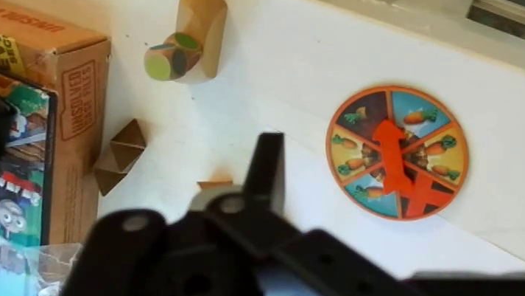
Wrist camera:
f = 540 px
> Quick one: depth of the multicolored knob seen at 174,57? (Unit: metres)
0.324 metres
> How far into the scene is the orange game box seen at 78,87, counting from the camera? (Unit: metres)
0.384 metres
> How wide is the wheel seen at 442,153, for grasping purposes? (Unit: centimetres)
9.5 centimetres
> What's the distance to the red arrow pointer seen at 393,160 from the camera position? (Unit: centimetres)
35.7 centimetres
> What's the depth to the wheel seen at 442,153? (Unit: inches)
13.8 inches
